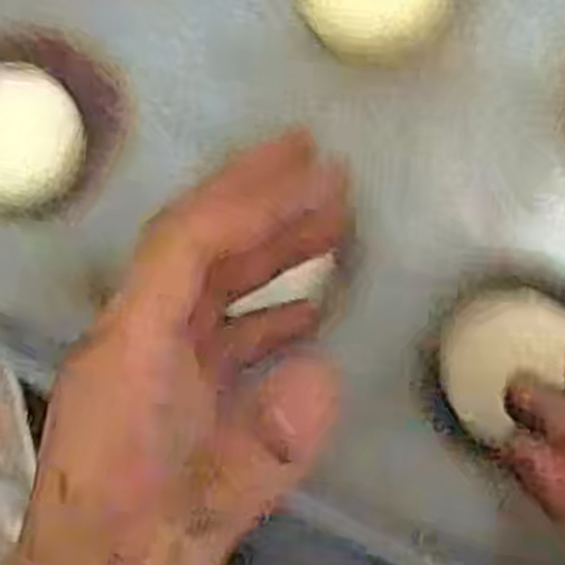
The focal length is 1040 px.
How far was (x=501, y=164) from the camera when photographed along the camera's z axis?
435mm

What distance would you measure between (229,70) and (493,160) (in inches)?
4.84

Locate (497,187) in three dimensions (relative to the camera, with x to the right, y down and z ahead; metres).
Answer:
(0.091, -0.040, 0.436)

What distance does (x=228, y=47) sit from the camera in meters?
0.466

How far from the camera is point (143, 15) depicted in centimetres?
46.6

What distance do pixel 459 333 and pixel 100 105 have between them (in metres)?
0.183

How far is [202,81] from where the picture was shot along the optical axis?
0.464 m

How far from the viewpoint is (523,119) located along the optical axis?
1.420 ft

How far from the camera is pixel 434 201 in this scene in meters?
0.444

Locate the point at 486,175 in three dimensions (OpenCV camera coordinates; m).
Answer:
(0.086, -0.045, 0.438)

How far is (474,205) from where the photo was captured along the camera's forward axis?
0.439 metres

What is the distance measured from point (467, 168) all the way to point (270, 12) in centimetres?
11.2

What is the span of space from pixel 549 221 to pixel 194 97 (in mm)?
163

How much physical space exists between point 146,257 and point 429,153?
20.3 cm

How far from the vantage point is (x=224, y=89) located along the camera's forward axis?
46.4 centimetres

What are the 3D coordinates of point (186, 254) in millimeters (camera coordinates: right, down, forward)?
(-25, -7, 272)

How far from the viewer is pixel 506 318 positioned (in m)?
0.424
